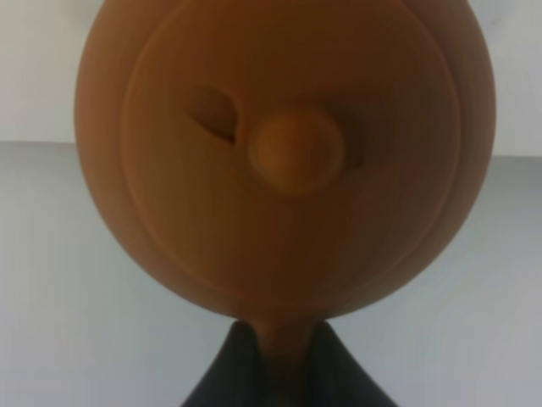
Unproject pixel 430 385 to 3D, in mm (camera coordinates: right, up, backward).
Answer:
(122, -140, -407)

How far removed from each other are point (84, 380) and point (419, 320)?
267mm

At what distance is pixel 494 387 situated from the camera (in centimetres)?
39.7

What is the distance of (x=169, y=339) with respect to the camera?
40.2 cm

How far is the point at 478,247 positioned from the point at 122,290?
0.276 metres

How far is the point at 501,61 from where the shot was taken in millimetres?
255

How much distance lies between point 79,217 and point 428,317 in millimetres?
286

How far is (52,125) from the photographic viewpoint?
0.356m

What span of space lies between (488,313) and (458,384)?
0.061 meters

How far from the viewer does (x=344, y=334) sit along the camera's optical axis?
1.381ft

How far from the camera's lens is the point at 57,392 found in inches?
15.97

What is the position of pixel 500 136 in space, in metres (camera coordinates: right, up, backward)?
(0.142, 0.045, -0.327)

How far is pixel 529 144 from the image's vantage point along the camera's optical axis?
334 mm

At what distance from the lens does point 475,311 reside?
396 millimetres

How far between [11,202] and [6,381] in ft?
0.461

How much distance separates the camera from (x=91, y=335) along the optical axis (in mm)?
403

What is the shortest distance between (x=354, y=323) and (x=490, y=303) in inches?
4.14

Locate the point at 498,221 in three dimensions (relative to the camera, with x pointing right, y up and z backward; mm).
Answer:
(166, -11, -385)
